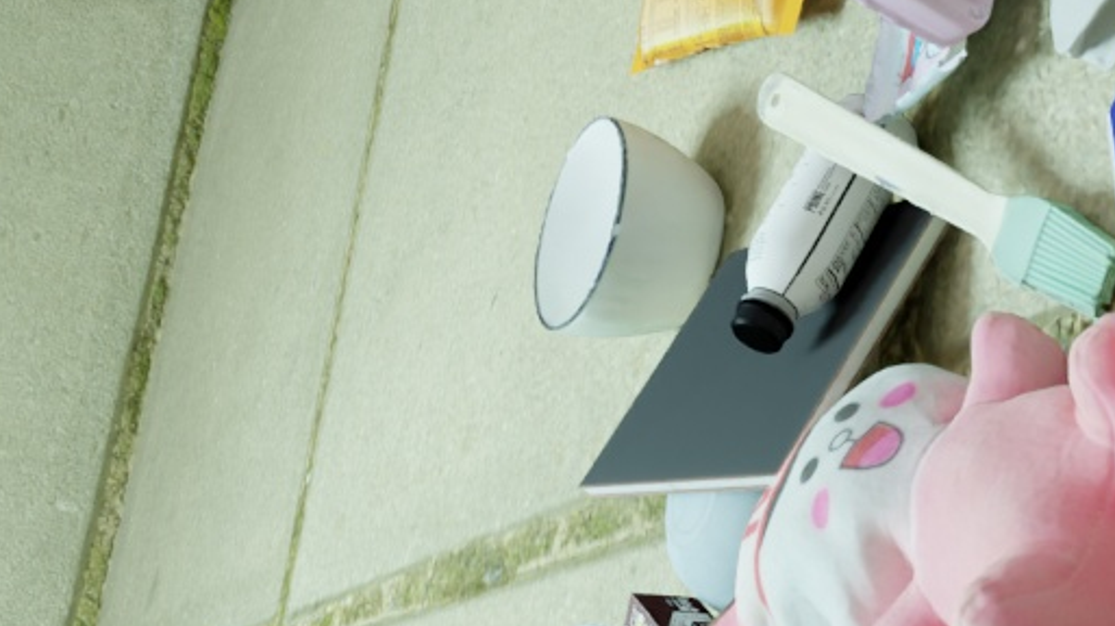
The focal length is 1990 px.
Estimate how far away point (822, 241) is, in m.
0.794
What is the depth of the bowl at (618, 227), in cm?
102.6
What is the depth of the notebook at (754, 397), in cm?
85.8
